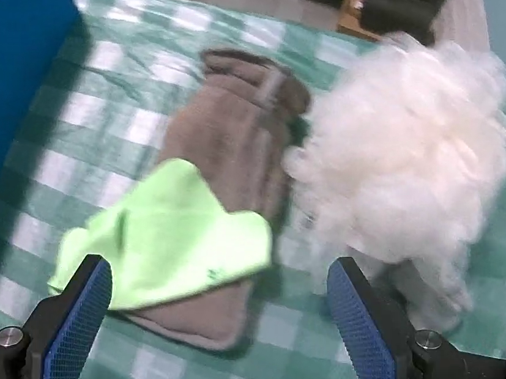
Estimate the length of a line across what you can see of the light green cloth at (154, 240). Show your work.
True span: about 8.2 cm
Endpoints: (136, 185), (174, 299)
Span in the image = sqrt((174 - 136)^2 + (299 - 185)^2) = 120 px
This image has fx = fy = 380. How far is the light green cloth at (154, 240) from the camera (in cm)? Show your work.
Distance = focal length * true span / span in the image = 380 * 8.2 / 120 = 26.0 cm
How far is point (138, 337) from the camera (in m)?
0.26
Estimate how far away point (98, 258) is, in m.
0.11
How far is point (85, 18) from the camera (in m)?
0.36
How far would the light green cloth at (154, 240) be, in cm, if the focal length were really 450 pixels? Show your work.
Distance = focal length * true span / span in the image = 450 * 8.2 / 120 = 30.7 cm
